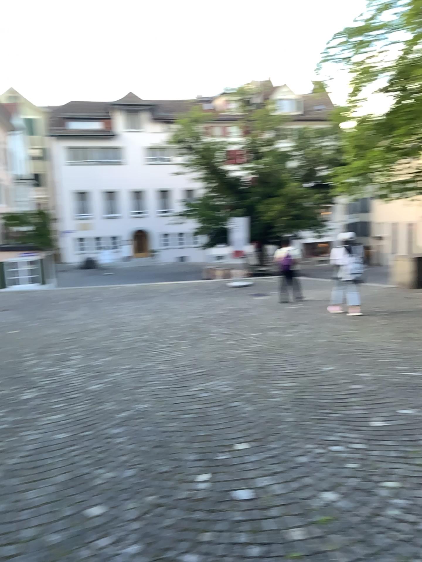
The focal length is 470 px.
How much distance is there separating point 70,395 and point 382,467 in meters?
2.91

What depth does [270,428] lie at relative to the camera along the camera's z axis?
11.1ft

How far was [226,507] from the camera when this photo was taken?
2377 millimetres

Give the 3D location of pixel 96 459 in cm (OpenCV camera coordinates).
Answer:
(-73, 118, 302)

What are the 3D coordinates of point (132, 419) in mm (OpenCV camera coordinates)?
(-619, 1145, 3725)

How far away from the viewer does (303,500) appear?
2.40 m

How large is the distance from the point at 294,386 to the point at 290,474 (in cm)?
174

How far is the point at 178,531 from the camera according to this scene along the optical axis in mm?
2199

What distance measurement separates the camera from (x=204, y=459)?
2.94 metres

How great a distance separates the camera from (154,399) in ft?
13.8

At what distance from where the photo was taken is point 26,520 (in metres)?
2.36

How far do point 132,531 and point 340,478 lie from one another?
116cm

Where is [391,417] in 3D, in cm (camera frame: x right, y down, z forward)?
(134, 105, 349)

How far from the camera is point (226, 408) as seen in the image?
3.87 metres

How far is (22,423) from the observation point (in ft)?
12.3
